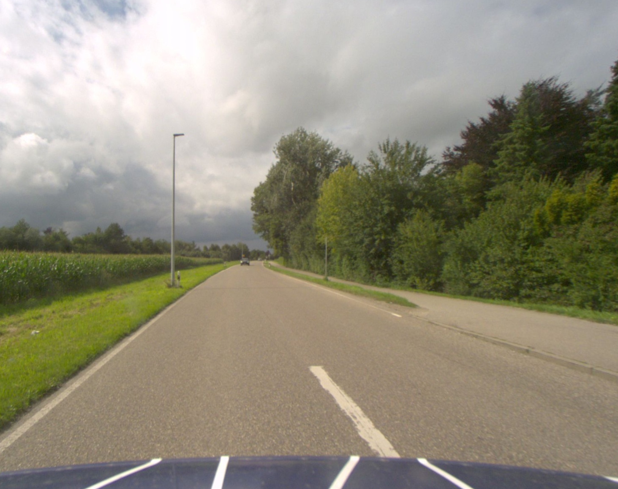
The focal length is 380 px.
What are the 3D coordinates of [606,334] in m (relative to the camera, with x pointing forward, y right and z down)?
(8.76, 5.50, 1.76)

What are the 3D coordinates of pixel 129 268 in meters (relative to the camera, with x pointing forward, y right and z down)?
(27.67, -14.09, 1.84)

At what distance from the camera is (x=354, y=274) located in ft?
112

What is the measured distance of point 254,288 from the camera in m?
19.1

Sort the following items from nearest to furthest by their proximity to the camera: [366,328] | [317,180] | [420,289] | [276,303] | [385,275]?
[366,328], [276,303], [420,289], [385,275], [317,180]

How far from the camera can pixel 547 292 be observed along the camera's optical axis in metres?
15.9

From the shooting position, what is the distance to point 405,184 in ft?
88.7

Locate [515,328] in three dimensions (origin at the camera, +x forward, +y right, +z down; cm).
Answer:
(925, 420, 180)

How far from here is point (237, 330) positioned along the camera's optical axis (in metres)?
8.77

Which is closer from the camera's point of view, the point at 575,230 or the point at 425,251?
the point at 575,230

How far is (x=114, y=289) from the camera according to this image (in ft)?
64.6

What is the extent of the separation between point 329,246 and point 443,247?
62.2ft

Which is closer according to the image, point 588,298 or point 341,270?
point 588,298

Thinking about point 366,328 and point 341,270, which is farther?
point 341,270

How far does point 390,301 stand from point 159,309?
25.9 ft

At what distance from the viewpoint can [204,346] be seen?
7.09 m

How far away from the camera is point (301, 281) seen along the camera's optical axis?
24.1 meters

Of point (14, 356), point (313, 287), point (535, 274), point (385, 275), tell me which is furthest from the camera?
point (385, 275)

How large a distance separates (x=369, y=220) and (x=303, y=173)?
32.7 metres

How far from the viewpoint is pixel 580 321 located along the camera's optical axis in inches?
427

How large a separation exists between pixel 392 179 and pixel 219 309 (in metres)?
17.5

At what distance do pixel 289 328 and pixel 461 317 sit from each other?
490cm

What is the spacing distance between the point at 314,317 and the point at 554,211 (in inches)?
426
